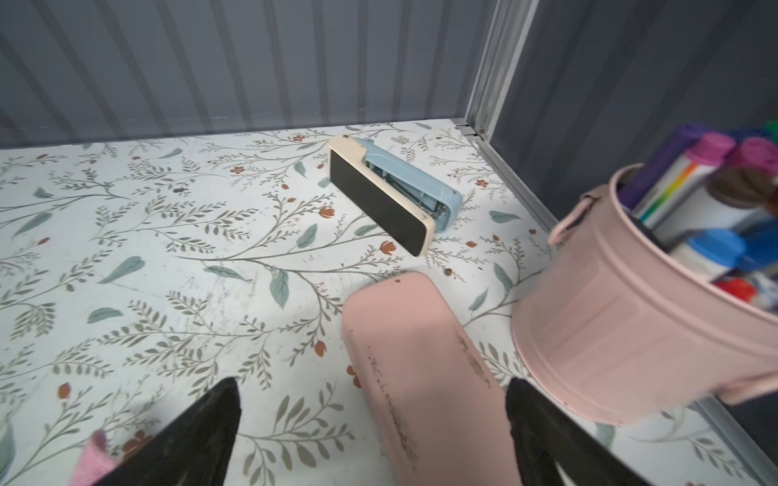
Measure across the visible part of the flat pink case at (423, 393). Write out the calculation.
Real span: about 7.1 cm
Edge pixels: (371, 413), (489, 369)
Span in the image = sqrt((489 - 371)^2 + (413 - 369)^2) = 126 px
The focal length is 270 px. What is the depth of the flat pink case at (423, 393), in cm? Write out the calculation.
Distance from the camera = focal length * real span / span in the image = 270 * 7.1 / 126 = 15.2 cm
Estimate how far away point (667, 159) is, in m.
0.111
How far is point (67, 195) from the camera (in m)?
0.274
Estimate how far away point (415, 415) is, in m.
0.141
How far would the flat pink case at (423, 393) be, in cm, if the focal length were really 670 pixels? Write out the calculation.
Distance from the camera = focal length * real span / span in the image = 670 * 7.1 / 126 = 37.8 cm
